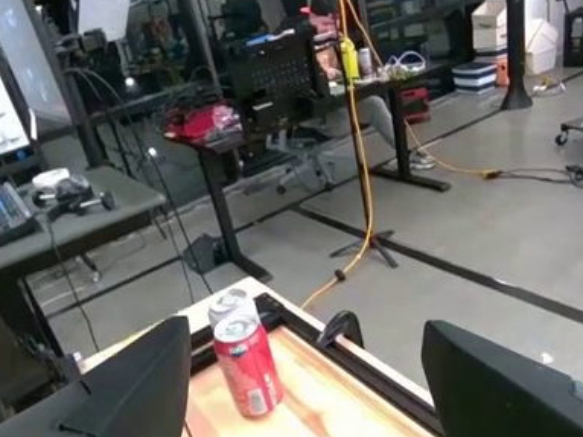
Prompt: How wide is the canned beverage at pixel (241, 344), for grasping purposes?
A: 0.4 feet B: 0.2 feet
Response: B: 0.2 feet

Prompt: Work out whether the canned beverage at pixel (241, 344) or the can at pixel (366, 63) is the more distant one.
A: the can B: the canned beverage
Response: A: the can

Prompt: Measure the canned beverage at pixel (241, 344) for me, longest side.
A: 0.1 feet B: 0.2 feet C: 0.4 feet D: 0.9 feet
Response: C: 0.4 feet

